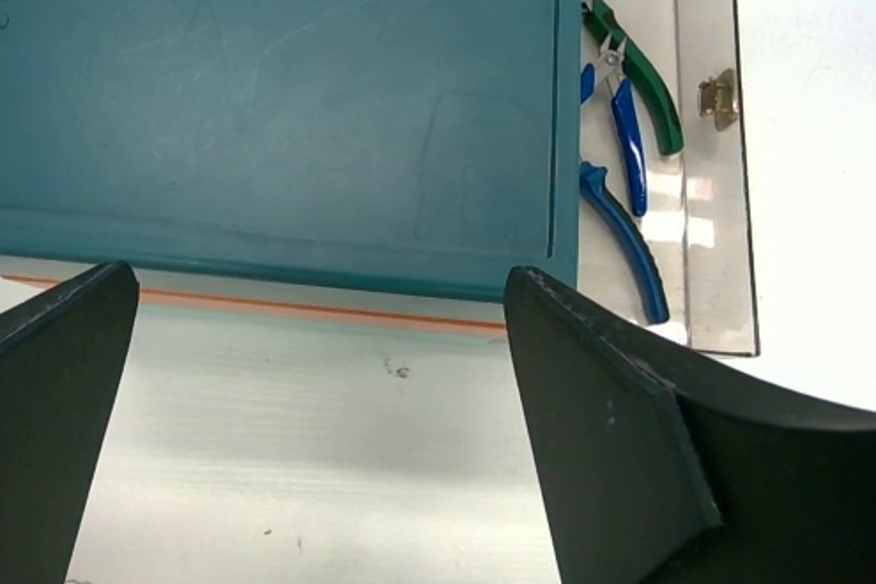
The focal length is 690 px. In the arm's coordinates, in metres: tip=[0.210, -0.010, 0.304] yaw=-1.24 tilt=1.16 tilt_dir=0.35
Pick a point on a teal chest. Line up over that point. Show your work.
Teal chest: at (245, 13)
Where the gripper would land: (351, 357)
Offset right in the picture ≈ -0.032 m
Offset up in the picture ≈ 0.102 m
Picture right, in the arm's axes = (cos(yaw), sin(yaw)) = (cos(-1.24), sin(-1.24)) = (0.325, -0.946)
Picture up, in the arm's axes = (-sin(yaw), cos(yaw)) = (0.946, 0.325)
Move = offset right * picture right + offset up * picture up = -0.032 * (0.325, -0.946) + 0.102 * (0.946, 0.325) = (0.086, 0.063) m
New position = tip + move = (0.210, -0.010) + (0.086, 0.063) = (0.296, 0.053) m
Distance to move = sqrt(0.086^2 + 0.063^2) = 0.107 m
Lined up before moving (within 0.02 m)? 0.107 >= 0.02, so no
